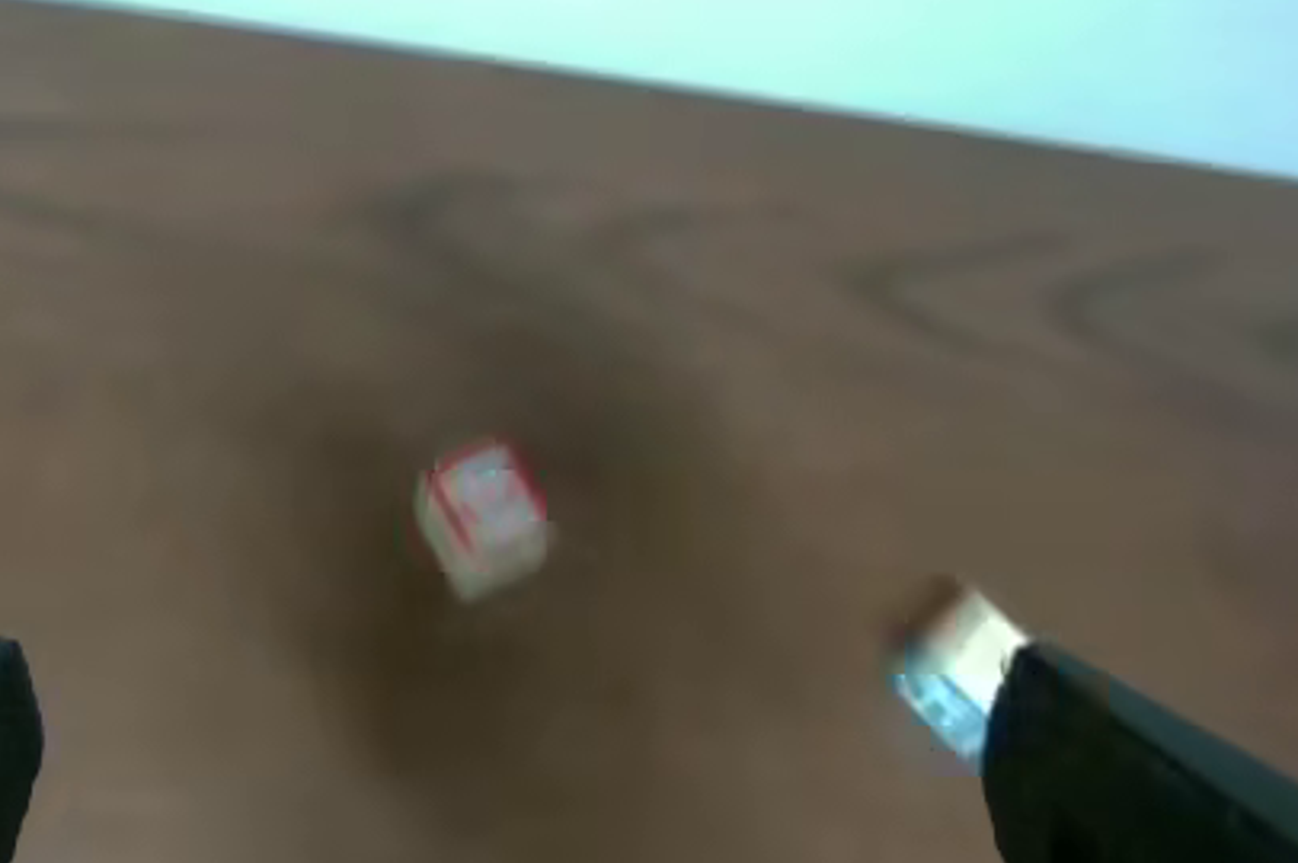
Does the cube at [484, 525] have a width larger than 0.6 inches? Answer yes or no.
yes
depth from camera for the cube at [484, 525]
12.8 inches
